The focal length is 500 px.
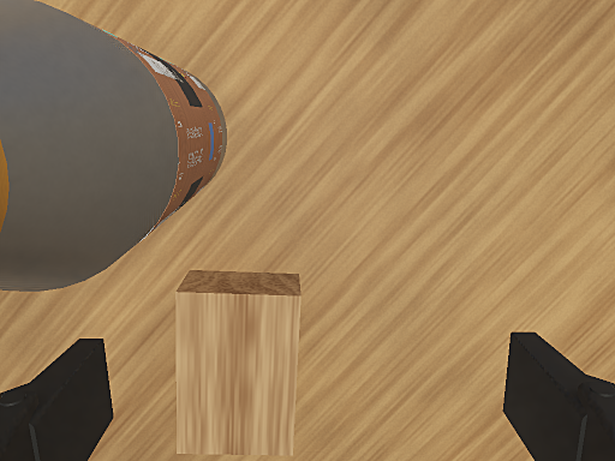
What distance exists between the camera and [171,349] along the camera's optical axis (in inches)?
7.71

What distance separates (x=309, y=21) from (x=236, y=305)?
101 mm

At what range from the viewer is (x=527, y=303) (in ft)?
0.649

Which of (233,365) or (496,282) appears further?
(496,282)

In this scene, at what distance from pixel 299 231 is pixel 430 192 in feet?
0.168

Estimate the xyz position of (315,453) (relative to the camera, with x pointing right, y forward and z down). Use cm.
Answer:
(0.3, 20.9, 9.4)

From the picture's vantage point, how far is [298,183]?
0.602 ft

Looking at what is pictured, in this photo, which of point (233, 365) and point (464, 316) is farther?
point (464, 316)

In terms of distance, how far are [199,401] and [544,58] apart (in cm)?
17.3

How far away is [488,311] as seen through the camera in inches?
7.80

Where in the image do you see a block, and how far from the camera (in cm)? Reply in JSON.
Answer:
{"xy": [237, 363], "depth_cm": 17.1}

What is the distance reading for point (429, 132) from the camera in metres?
0.181

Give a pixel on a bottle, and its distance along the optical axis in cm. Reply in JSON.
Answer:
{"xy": [91, 145], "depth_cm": 6.9}

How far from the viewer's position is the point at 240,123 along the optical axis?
178 mm

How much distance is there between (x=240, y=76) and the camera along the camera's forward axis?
17.4 centimetres

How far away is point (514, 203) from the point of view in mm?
189

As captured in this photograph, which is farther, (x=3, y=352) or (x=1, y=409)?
(x=3, y=352)

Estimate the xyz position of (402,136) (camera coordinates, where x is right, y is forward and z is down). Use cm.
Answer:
(3.5, 18.1, -3.4)

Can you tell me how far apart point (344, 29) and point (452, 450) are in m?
0.176
